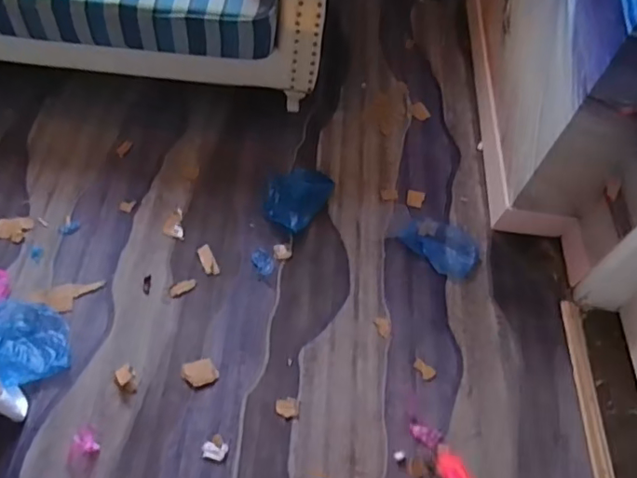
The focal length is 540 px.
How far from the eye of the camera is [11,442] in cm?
114.0

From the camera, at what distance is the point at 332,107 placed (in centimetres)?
177.6

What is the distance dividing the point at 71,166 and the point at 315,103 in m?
0.775

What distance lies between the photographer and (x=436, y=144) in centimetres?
174.5

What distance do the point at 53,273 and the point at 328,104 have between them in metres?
0.972

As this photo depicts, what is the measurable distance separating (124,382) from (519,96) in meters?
1.283

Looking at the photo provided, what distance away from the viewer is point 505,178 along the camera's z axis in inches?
61.41

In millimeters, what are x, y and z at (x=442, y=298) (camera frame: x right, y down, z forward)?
(329, 158, 1457)

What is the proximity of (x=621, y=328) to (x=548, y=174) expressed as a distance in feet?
1.446

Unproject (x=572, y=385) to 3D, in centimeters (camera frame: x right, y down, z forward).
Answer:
(62.4, 36.0, 136.1)

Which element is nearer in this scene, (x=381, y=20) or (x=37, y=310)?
(x=37, y=310)

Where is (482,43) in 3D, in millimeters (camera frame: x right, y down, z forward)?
(543, -647, 1831)

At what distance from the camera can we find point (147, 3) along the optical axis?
140.1 centimetres

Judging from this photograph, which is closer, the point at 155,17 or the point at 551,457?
the point at 551,457

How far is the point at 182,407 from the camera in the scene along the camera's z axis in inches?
48.91

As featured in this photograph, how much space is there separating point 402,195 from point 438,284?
0.307 meters

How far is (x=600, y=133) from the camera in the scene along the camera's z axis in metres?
1.282

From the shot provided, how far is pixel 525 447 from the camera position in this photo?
50.95 inches

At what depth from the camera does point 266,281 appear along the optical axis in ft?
4.709

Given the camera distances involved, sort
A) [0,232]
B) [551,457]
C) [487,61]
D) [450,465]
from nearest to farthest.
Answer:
[450,465], [551,457], [0,232], [487,61]

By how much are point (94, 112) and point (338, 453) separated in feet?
4.098

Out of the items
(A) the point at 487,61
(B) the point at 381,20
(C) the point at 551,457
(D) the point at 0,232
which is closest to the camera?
(C) the point at 551,457
